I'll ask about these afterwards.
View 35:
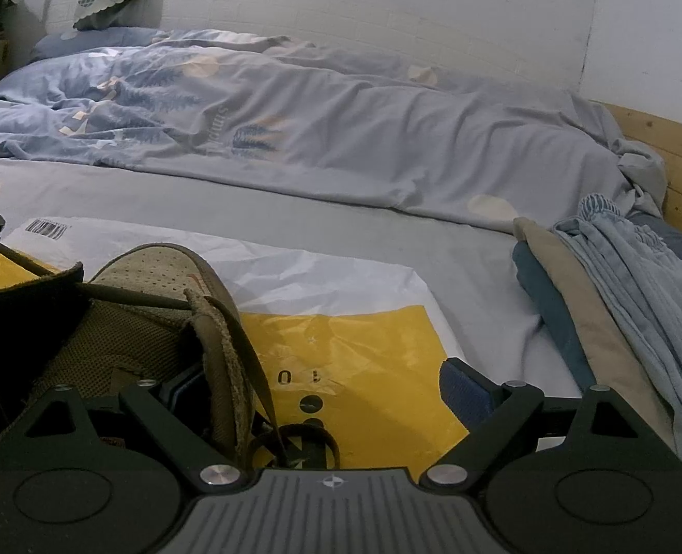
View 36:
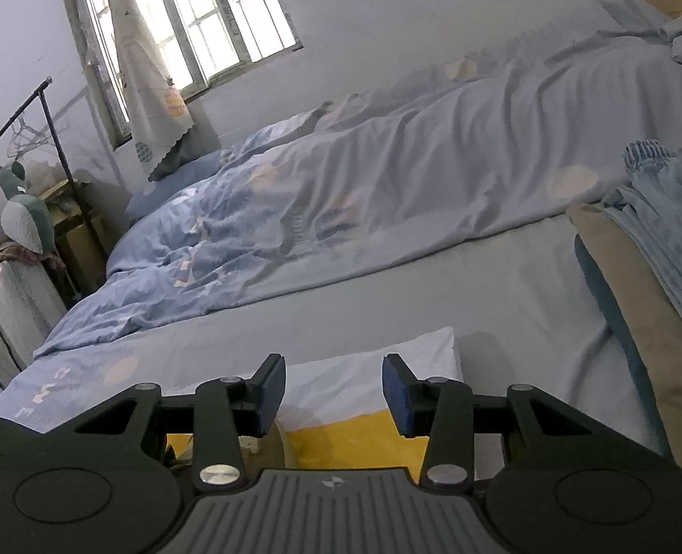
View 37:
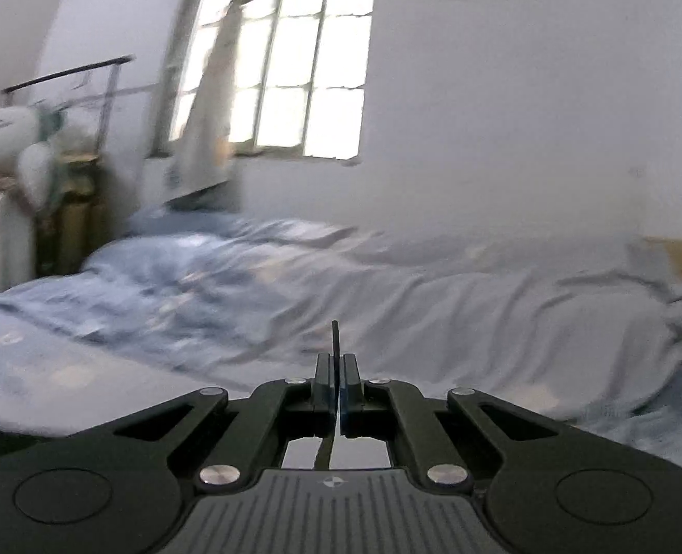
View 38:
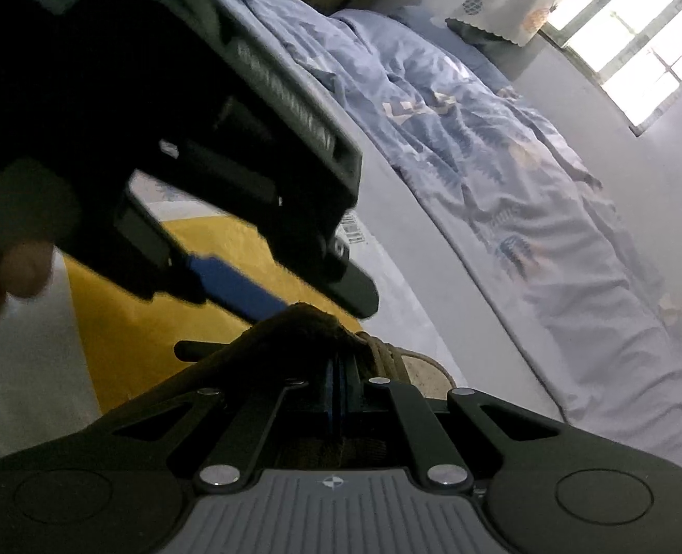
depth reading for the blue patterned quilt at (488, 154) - 75.4 cm.
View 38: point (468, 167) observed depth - 72.1 cm.
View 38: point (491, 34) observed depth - 110.2 cm.
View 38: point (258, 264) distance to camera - 25.5 cm.
